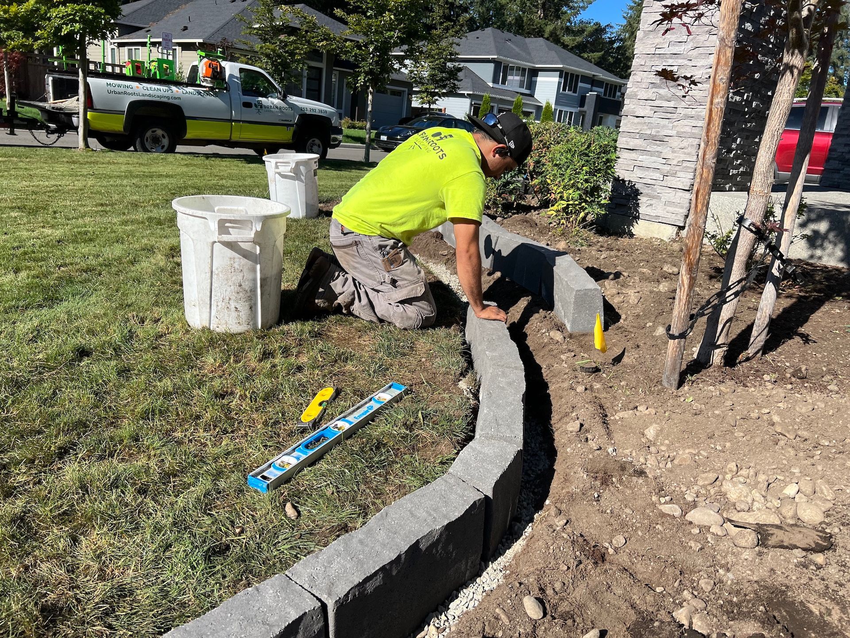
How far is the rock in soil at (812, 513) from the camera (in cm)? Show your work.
Edge pixels: (796, 513), (824, 513)
Real size ≈ 11.0 cm
Size in pixels = 824 − 796 = 28 px
Focal length ≈ 620 px
Depth = focal length × real size ÷ size in pixels = 620 × 11.0 ÷ 28 = 243.6 cm
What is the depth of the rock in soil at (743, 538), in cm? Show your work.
Edge pixels: (731, 538), (758, 538)
Real size ≈ 10.4 cm
Size in pixels = 758 − 731 = 27 px
Depth = focal length × real size ÷ size in pixels = 620 × 10.4 ÷ 27 = 238.8 cm
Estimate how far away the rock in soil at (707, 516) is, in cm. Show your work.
Edge pixels: (685, 516), (723, 519)
Real size ≈ 15.6 cm
Size in pixels = √((723 − 685)² + (519 − 516)²) = 38 px
Depth = focal length × real size ÷ size in pixels = 620 × 15.6 ÷ 38 = 254.5 cm
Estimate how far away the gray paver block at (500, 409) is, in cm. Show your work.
Edge pixels: (522, 369), (519, 449)
Real size ≈ 35.6 cm
Size in pixels = √((522 − 519)² + (449 − 369)²) = 80 px
Depth = focal length × real size ÷ size in pixels = 620 × 35.6 ÷ 80 = 275.9 cm
